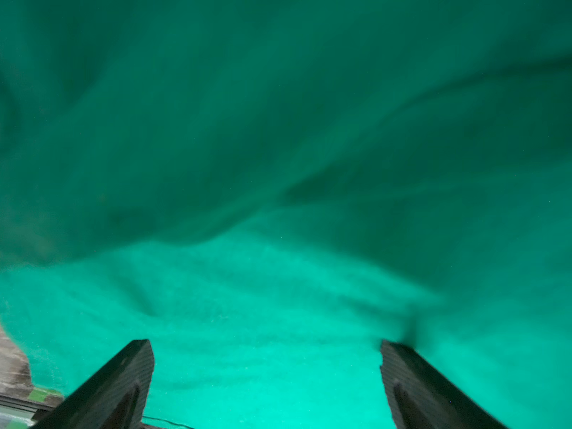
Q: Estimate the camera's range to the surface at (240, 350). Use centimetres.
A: 11.8 centimetres.
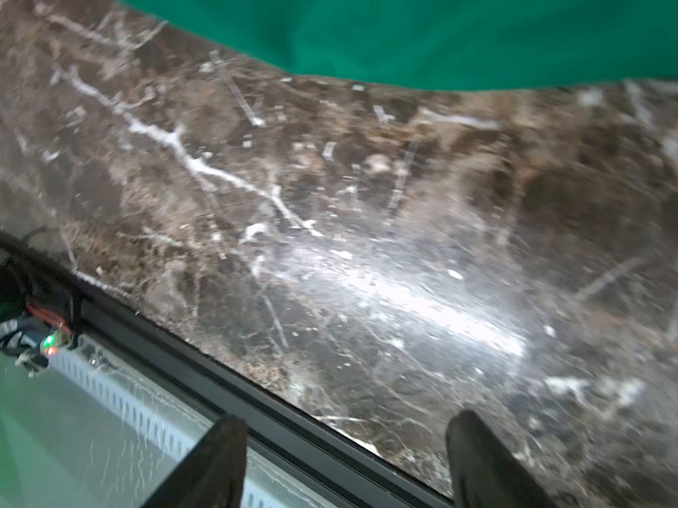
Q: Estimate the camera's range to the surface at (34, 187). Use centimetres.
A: 36.0 centimetres.
